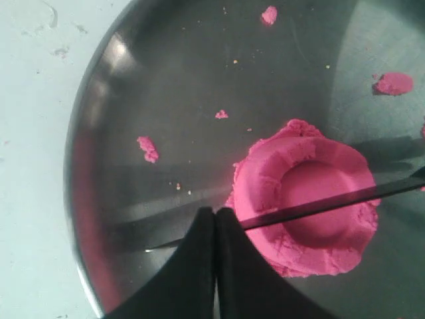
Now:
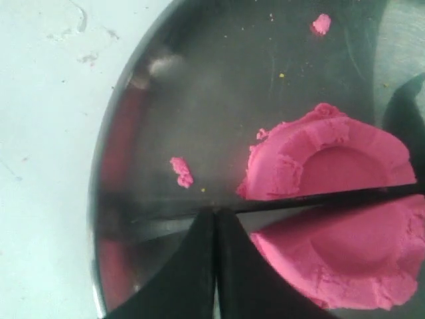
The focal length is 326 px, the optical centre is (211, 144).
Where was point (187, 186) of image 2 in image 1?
[154, 161]
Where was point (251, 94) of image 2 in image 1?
[208, 78]
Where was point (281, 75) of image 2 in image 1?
[235, 61]
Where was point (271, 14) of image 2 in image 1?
[224, 8]
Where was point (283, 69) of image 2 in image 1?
[237, 56]
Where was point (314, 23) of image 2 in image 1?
[263, 14]
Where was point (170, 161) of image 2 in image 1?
[137, 140]
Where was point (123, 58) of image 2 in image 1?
[91, 50]
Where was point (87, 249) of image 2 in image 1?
[66, 219]
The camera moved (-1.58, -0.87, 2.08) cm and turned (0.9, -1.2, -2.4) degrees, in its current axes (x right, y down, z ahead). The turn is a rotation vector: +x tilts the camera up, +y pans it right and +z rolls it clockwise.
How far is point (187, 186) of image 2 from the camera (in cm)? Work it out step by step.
In image 1: (154, 161)
Lens distortion: small
Without the rotation = (154, 161) rotated by (-0.9, 1.2, 2.4) degrees = (160, 164)
Parallax in x = 160 - 187 = -27 px
Pixels from centre = 160 - 211 = -51 px
Depth = (focal length * move right - pixels from centre * move ahead) / parallax = (326 * (-1.58) - (-51) * 2.08) / (-27) = (-515.08 - (-106.08)) / (-27) = -409 / (-27) = 15.1 cm
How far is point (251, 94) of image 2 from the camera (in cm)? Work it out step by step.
In image 1: (208, 78)
Lens distortion: small
Without the rotation = (208, 78) rotated by (-0.9, 1.2, 2.4) degrees = (217, 83)
Parallax in x = 217 - 251 = -34 px
Pixels from centre = 217 - 211 = 6 px
Depth = (focal length * move right - pixels from centre * move ahead) / parallax = (326 * (-1.58) - 6 * 2.08) / (-34) = (-515.08 - 12.48) / (-34) = -527.56 / (-34) = 15.5 cm
